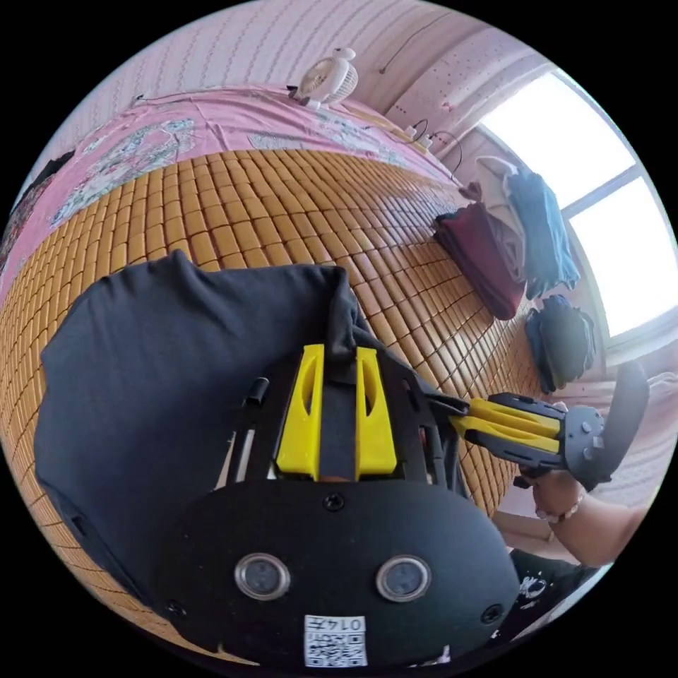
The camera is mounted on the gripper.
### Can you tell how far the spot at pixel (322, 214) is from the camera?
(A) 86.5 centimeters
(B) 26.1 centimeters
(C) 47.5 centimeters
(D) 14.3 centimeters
B

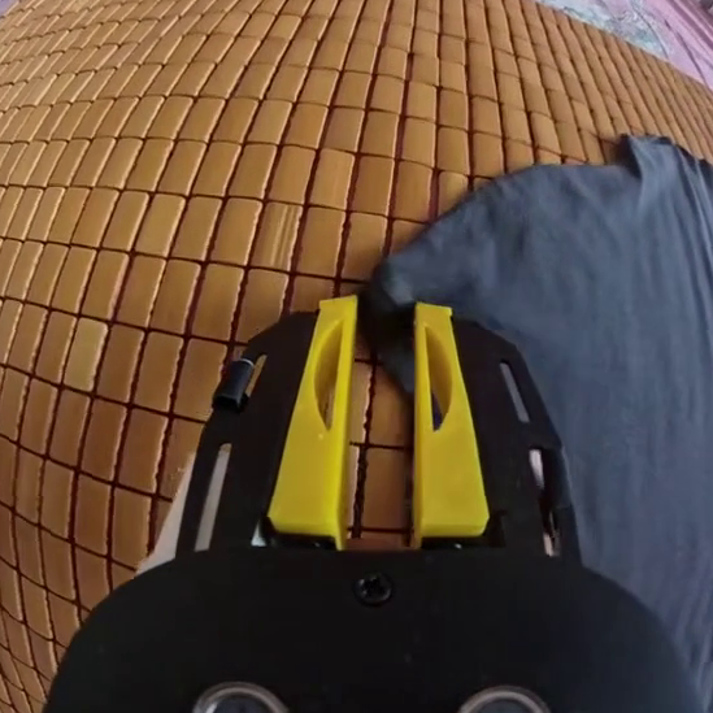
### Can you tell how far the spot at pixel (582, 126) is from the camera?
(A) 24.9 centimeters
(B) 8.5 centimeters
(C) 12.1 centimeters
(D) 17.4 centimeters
A

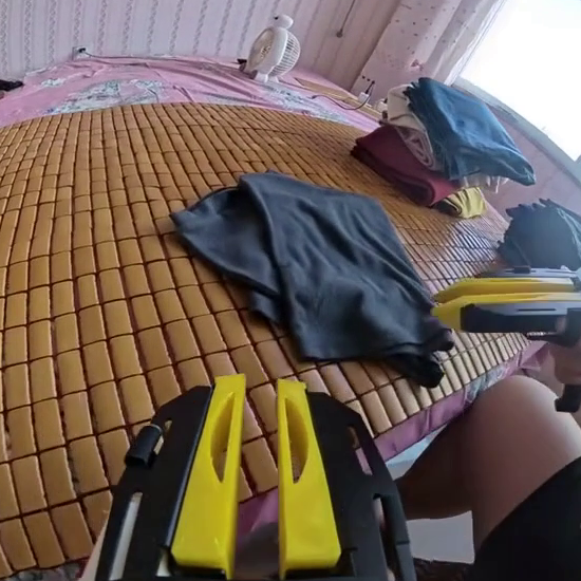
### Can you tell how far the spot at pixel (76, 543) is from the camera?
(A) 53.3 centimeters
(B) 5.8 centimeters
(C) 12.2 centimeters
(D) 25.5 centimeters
C

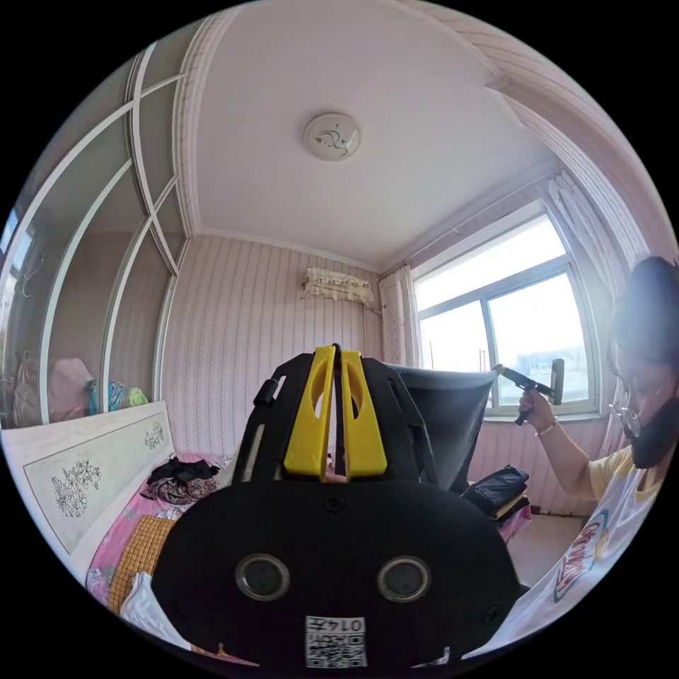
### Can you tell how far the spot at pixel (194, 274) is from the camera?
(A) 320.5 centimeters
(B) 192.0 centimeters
B

